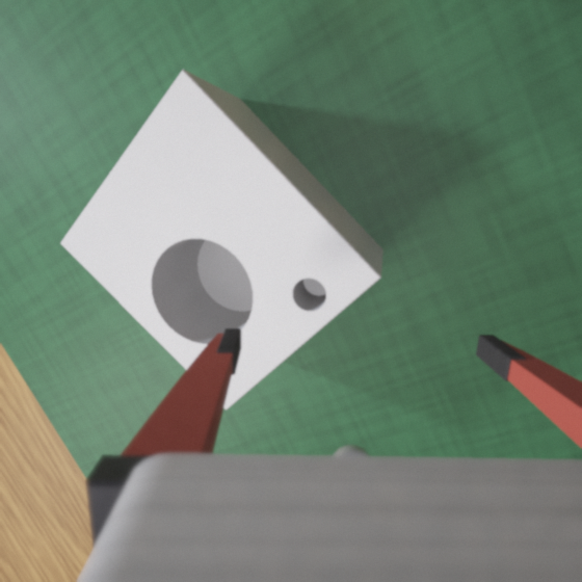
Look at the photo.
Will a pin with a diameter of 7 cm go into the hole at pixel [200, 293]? no
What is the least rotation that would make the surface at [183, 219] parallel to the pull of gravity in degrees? 90
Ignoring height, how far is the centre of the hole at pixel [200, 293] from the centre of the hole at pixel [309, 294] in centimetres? 4
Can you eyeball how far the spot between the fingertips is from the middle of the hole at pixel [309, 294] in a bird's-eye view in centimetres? 2
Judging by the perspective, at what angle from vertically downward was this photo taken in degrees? 21
